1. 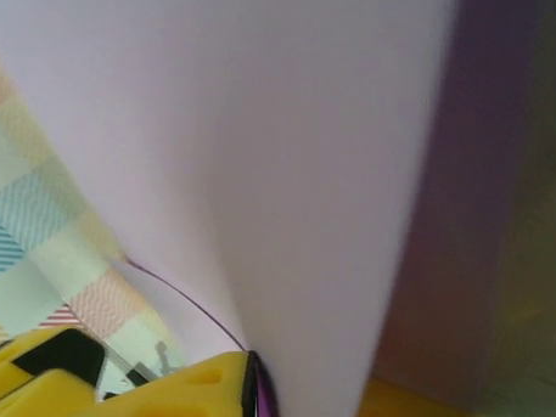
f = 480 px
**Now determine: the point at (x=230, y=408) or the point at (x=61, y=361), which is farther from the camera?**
the point at (x=61, y=361)

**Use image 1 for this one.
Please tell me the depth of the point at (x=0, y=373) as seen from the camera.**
14.3 cm

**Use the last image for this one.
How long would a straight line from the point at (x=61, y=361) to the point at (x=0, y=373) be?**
1.8 cm

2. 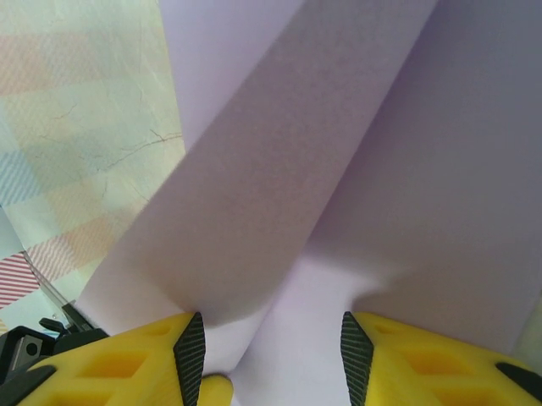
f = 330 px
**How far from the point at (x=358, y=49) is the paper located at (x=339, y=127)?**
1.6 cm

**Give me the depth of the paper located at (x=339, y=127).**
7.0 cm

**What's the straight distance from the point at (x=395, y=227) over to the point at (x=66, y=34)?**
14.8 cm

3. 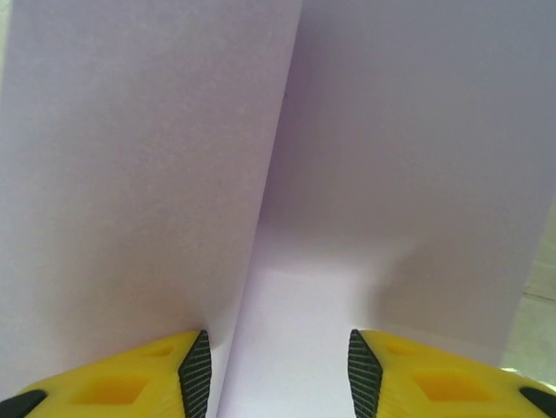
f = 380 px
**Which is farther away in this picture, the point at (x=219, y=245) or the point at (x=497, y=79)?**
the point at (x=219, y=245)

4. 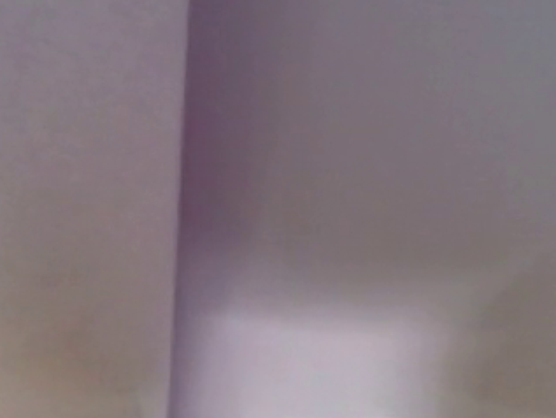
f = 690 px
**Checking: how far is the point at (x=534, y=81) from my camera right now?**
7.9 cm

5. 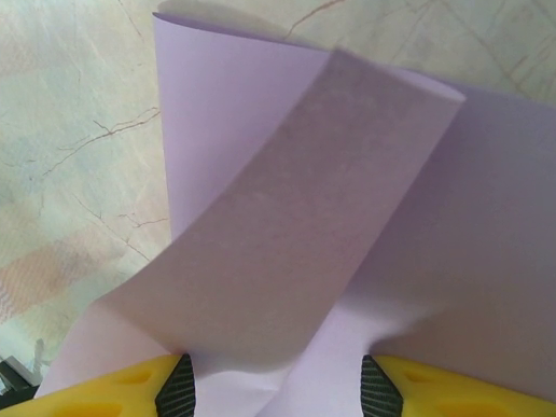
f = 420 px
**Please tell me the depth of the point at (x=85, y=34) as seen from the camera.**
10.5 cm

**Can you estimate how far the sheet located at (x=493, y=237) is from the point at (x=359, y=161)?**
2.3 cm

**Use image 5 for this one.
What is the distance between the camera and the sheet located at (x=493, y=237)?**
6.3 cm

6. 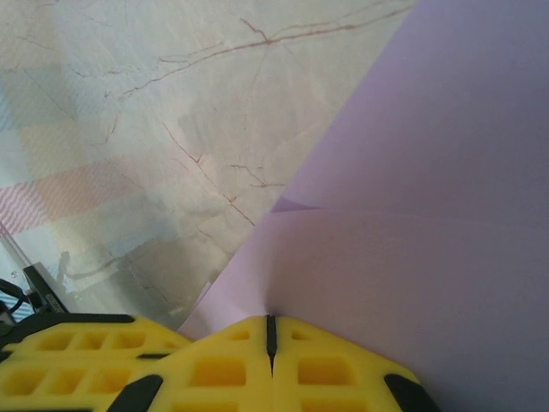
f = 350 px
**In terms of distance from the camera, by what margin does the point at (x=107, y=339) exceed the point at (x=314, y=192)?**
5.1 cm

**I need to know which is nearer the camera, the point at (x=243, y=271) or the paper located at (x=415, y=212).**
the paper located at (x=415, y=212)

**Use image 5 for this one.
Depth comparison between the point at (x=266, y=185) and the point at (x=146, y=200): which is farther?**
the point at (x=146, y=200)

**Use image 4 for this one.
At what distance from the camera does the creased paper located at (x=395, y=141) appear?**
8.9 cm

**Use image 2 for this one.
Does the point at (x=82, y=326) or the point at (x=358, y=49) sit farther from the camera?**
the point at (x=82, y=326)

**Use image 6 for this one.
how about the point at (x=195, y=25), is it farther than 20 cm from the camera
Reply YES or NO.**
NO

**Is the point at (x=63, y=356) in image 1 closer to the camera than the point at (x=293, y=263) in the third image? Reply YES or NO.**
NO

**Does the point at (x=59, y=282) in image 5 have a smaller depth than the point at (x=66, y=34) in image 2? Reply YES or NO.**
NO

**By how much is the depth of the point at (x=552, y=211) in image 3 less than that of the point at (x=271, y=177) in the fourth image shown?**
3.1 cm

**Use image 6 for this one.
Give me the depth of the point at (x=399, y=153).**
5.4 cm

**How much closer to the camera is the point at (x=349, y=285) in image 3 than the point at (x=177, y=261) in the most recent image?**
2.8 cm

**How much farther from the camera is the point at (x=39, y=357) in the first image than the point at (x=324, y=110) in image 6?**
8.6 cm

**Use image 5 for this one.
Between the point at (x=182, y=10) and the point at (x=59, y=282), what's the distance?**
17.3 cm

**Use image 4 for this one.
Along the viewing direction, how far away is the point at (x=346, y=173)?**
9.3 cm

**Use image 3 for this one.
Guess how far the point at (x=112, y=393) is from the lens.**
7.1 cm

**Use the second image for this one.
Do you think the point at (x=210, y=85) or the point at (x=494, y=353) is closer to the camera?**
the point at (x=494, y=353)

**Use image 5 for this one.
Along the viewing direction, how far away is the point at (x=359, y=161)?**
7.0 cm

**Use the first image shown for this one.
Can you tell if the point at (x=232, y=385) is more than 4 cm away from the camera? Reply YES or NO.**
YES

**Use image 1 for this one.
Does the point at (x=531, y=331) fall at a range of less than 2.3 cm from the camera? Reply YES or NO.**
NO

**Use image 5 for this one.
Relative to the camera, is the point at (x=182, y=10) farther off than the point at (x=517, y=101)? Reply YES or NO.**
YES

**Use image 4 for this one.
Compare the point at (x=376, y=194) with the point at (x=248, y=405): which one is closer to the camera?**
the point at (x=376, y=194)

